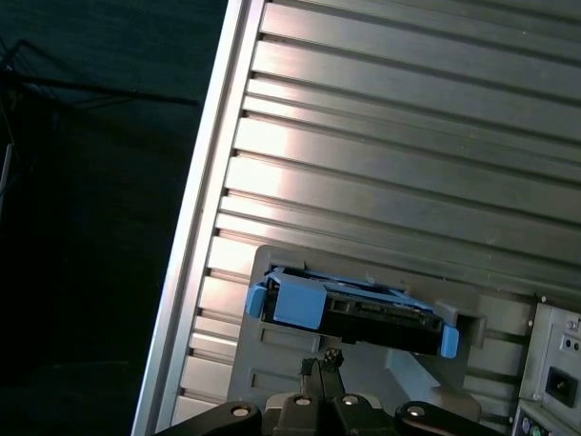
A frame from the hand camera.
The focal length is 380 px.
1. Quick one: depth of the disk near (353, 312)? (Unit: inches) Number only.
8.2
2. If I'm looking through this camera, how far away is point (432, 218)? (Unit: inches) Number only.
14.2
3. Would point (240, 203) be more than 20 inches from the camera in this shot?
Nope
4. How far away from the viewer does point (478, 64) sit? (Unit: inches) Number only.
14.3
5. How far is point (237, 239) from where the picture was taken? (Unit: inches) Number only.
14.5
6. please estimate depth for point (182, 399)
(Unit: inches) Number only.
14.1
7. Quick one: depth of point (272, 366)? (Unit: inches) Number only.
13.7
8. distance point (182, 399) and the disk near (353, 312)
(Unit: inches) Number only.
9.4
